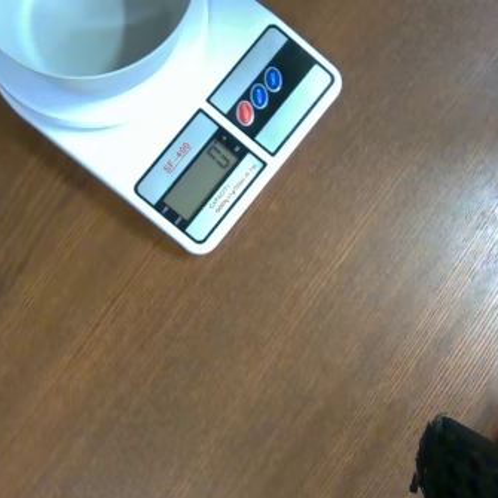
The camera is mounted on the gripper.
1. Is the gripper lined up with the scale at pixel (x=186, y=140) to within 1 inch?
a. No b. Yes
b.
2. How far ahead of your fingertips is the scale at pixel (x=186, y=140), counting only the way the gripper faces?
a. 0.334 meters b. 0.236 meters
b.
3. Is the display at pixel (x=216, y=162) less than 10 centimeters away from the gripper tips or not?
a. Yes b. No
b.
